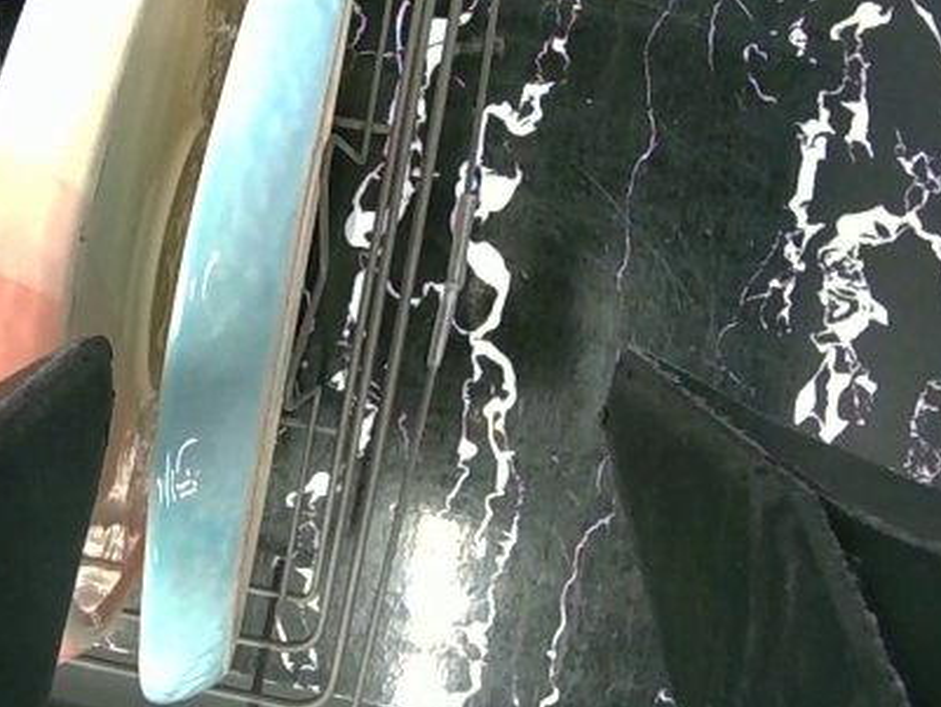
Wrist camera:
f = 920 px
Should the TCP slide left or right to align with the salmon-pink plate at [109, 85]? Left
If we only count the gripper's forward direction, how far is the salmon-pink plate at [109, 85] from the fingertips? I need it in m. About 0.034m
